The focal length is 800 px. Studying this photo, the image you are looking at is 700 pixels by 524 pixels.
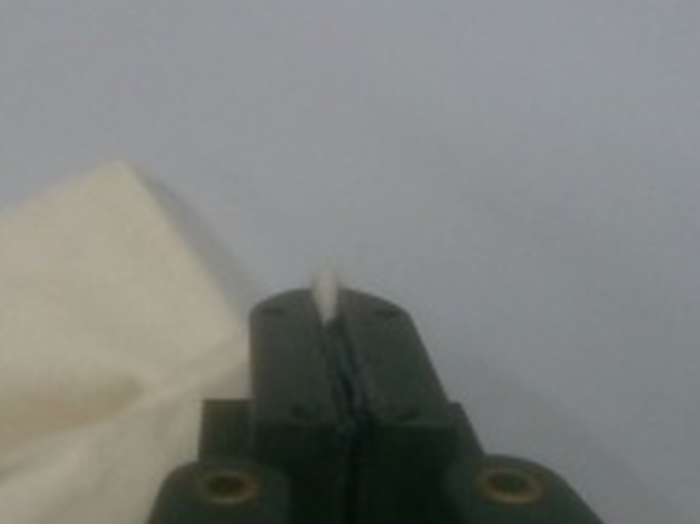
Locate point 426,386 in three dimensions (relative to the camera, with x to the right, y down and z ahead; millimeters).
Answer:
(8, 13, 84)

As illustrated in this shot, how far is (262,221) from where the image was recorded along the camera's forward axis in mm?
162

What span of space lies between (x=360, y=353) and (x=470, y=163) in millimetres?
89

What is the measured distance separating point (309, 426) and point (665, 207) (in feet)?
0.36

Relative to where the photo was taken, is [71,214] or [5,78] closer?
[71,214]

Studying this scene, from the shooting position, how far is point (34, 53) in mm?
195

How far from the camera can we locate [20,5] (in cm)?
20.6

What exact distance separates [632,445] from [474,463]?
0.07 m

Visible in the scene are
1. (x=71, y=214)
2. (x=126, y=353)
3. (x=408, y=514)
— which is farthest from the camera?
(x=71, y=214)

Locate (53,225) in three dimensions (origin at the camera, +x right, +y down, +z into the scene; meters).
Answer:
(-0.062, -0.008, 0.160)

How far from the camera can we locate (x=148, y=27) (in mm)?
199

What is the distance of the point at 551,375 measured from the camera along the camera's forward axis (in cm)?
14.2

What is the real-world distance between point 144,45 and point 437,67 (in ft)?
0.23

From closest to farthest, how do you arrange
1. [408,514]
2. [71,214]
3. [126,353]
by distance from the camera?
1. [408,514]
2. [126,353]
3. [71,214]

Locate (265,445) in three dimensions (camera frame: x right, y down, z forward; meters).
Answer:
(-0.008, 0.018, 0.076)

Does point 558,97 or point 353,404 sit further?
point 558,97

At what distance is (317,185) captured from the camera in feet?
0.55

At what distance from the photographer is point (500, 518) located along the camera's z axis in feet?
0.22

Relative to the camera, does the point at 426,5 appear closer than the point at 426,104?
No

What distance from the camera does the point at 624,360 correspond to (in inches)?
5.64

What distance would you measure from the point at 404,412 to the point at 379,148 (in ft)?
0.33

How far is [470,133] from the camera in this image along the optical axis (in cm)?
17.5

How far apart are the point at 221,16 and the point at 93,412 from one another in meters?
0.11
